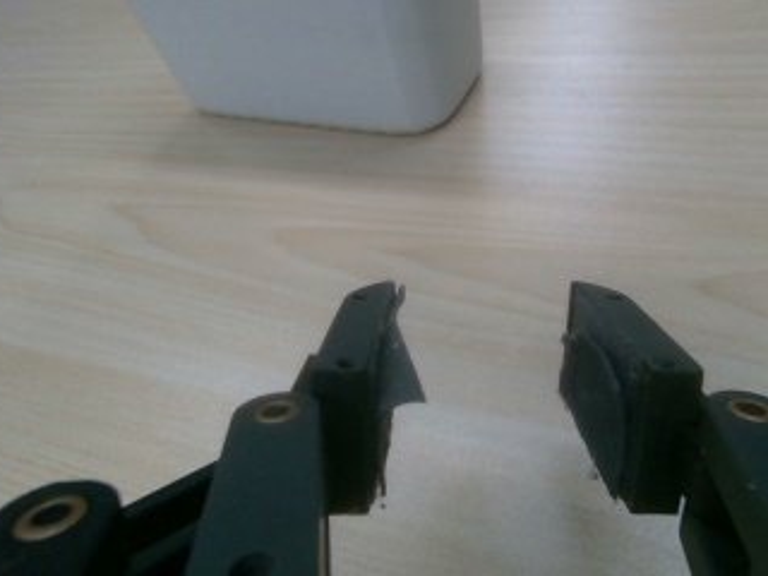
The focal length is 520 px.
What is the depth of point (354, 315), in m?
0.088
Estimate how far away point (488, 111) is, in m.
0.228
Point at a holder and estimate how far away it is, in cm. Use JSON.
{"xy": [322, 61], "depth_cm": 20.5}
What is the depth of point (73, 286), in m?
0.201
